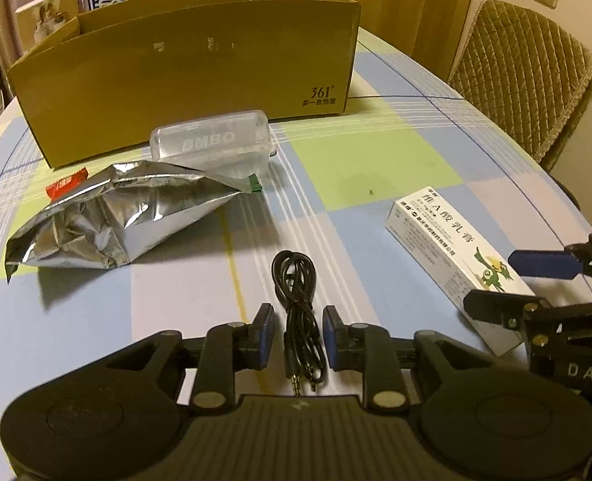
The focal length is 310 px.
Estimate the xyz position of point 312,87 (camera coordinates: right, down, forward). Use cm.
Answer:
(1.6, -15.1, 27.7)

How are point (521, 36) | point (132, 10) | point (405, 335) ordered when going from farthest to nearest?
1. point (521, 36)
2. point (132, 10)
3. point (405, 335)

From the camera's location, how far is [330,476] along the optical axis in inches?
1.55

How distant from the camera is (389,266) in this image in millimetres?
197

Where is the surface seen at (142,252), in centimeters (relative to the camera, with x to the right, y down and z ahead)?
(-10.0, 0.8, 18.2)

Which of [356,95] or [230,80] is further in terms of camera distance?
[356,95]

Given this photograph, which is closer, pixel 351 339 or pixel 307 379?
pixel 351 339

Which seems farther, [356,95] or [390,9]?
[390,9]

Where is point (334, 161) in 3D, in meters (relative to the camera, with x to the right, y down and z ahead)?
(0.034, -0.070, 0.263)

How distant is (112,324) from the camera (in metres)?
0.159

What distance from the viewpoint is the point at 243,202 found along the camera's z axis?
227 millimetres

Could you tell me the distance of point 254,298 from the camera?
0.586ft

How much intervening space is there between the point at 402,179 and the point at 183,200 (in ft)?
0.598

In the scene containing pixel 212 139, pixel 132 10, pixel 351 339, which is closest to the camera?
pixel 351 339

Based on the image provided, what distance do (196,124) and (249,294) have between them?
11.8cm

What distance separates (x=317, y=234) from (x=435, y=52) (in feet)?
3.130

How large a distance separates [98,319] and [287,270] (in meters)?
0.126

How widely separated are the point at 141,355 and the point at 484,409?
9.0 cm

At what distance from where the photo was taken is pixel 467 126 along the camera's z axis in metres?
0.331

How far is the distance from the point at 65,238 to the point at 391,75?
0.459 m

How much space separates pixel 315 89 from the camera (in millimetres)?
280

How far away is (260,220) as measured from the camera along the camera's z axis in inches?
8.49

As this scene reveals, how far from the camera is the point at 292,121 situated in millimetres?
301
